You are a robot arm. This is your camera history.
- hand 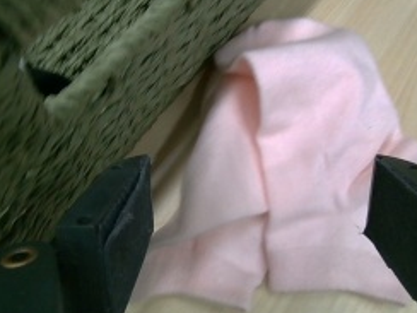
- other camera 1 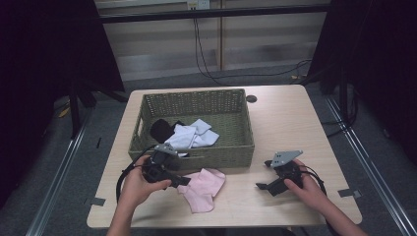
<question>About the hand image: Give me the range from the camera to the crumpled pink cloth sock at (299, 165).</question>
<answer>7.1 in.</answer>
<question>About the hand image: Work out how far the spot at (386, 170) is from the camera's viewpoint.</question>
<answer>3.5 in.</answer>
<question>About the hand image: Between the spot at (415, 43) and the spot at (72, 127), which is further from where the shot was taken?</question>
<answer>The spot at (415, 43).</answer>
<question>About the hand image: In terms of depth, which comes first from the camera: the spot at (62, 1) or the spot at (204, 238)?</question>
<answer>The spot at (62, 1).</answer>
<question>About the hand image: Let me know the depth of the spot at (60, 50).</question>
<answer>6.9 in.</answer>
